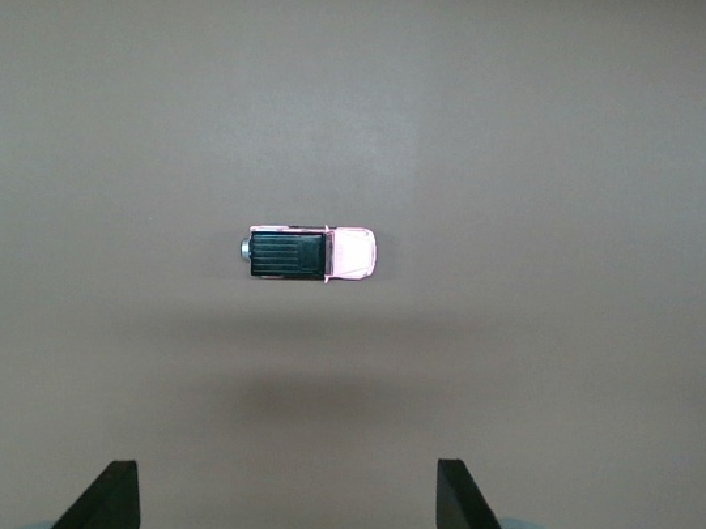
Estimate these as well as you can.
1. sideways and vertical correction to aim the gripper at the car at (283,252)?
Translate 26mm to the left and 59mm up.
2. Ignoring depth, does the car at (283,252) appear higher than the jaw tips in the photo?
Yes.
